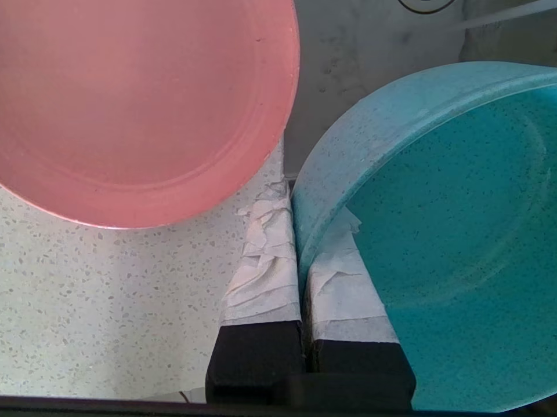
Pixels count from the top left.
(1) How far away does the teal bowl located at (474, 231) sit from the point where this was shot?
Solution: approximately 7 inches
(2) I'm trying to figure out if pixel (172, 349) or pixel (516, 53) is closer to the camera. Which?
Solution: pixel (172, 349)
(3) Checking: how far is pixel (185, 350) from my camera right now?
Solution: approximately 12 inches
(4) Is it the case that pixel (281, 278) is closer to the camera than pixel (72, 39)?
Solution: yes
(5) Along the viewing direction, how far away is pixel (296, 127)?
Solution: approximately 20 inches
